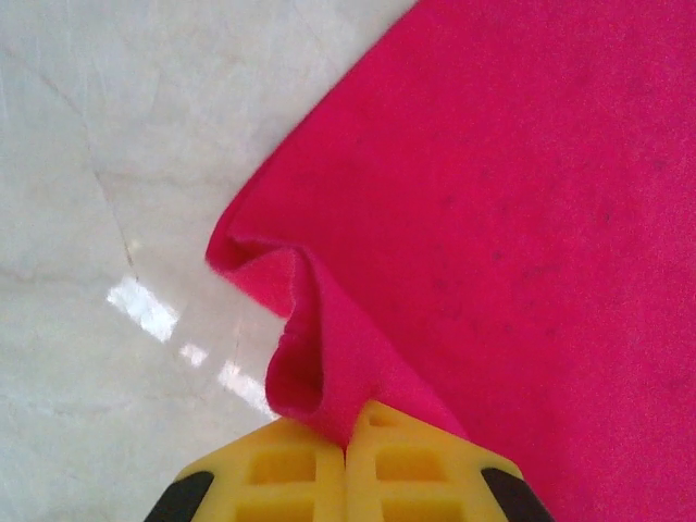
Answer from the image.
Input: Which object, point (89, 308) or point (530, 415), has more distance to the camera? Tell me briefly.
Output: Point (530, 415) is deeper.
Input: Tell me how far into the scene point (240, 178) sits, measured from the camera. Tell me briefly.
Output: Its depth is about 7.1 inches.
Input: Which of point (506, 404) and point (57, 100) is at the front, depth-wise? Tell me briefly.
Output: That would be point (57, 100).
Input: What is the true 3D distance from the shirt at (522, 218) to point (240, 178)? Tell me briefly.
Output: About 5.0 inches.
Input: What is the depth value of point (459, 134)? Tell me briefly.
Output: Close to 7.3 inches.
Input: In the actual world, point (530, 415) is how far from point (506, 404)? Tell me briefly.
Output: Just about 0.6 inches.
